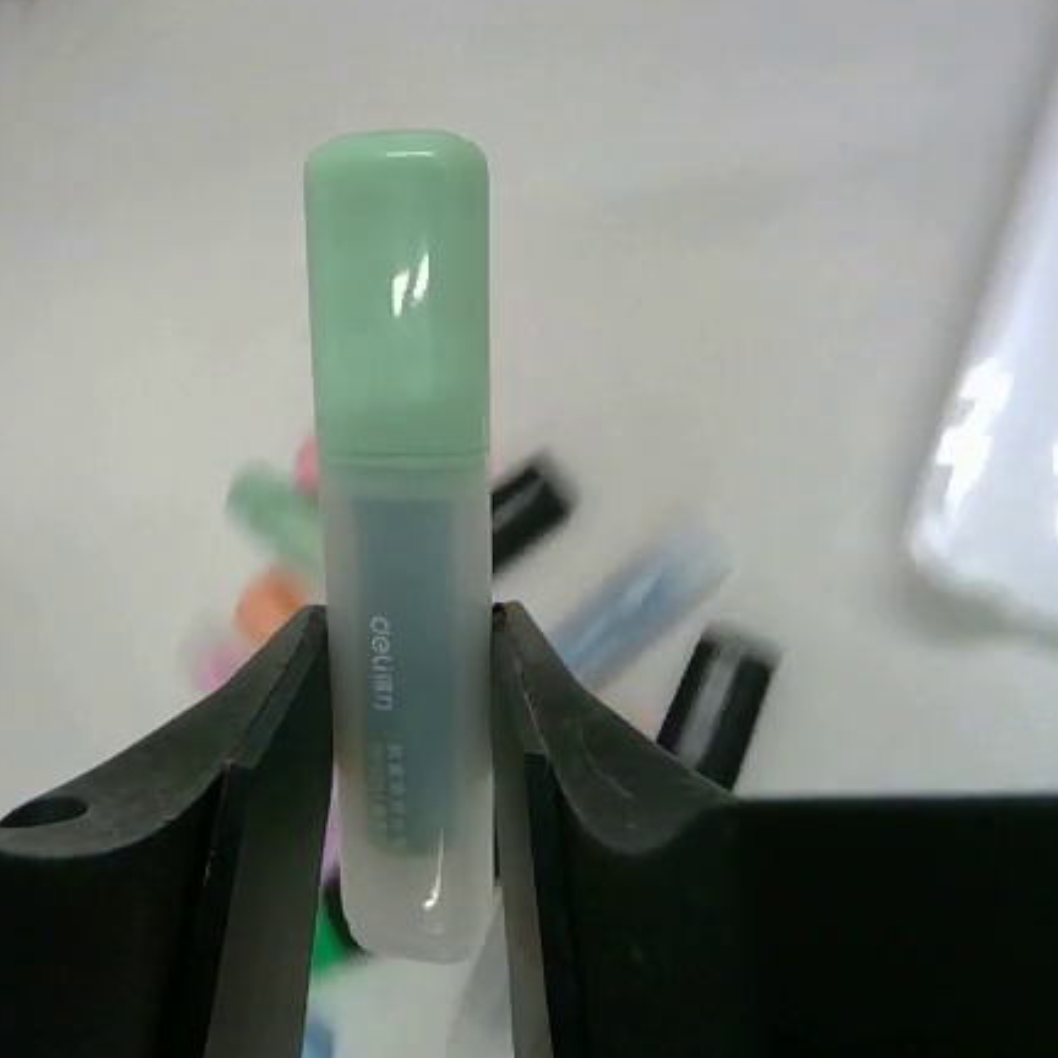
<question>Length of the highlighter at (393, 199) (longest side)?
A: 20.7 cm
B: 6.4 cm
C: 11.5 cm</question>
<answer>C</answer>
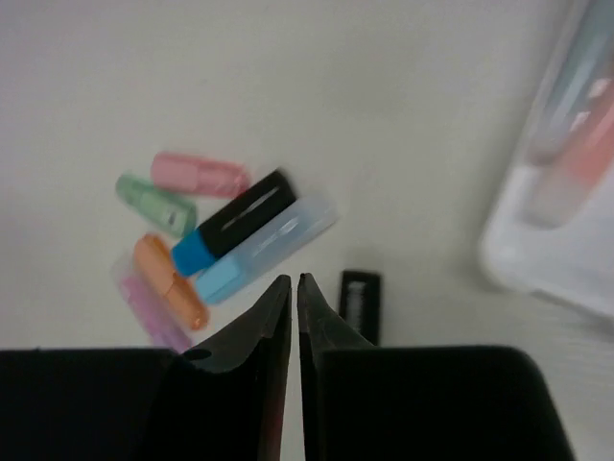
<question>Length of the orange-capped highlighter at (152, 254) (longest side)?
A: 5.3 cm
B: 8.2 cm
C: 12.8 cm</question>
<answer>B</answer>
